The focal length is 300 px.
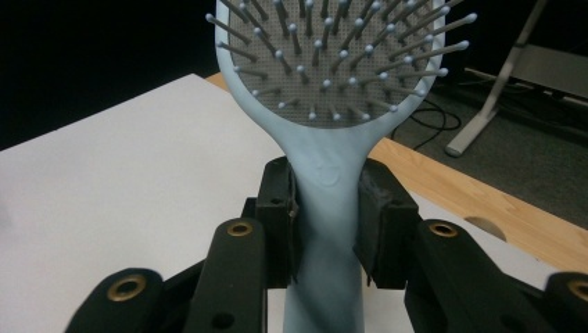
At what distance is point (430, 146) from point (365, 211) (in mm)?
1486

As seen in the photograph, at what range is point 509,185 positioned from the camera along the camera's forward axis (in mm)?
1229

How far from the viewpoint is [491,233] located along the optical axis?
346 mm

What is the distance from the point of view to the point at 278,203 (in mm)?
76

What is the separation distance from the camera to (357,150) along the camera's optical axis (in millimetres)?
88

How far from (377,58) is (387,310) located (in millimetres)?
246

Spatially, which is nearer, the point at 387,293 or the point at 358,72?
the point at 358,72

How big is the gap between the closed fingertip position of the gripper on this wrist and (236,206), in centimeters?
25.4

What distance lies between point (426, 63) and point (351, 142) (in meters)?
0.030

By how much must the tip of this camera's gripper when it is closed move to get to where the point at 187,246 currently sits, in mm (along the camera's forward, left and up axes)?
(200, 118, -77)

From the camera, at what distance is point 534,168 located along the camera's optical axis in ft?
4.262

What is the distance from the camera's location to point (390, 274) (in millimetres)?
76

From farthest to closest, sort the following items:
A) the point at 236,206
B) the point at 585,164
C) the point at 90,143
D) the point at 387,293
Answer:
the point at 585,164
the point at 90,143
the point at 236,206
the point at 387,293

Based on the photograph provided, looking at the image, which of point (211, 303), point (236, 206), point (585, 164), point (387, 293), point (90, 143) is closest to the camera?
point (211, 303)

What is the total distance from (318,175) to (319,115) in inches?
0.68

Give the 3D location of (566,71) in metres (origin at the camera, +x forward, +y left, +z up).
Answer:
(1.249, -1.137, 0.394)

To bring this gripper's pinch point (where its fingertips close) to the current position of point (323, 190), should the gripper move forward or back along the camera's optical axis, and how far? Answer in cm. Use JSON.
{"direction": "back", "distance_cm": 2.3}

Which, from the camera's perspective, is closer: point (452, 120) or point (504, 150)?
point (504, 150)

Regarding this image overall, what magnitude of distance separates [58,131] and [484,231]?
60.6 cm

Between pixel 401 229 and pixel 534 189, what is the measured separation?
1.486 m

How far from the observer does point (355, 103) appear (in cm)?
8.5

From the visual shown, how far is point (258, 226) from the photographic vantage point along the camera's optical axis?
0.070 meters

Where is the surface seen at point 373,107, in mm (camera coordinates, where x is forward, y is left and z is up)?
(86, -23, 17)

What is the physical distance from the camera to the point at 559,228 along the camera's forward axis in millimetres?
349

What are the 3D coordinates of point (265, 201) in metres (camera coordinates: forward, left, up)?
(0.076, 0.007, -0.009)

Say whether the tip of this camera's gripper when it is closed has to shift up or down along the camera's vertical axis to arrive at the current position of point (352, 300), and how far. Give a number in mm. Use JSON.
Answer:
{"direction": "down", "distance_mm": 33}

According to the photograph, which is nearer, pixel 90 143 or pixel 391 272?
pixel 391 272
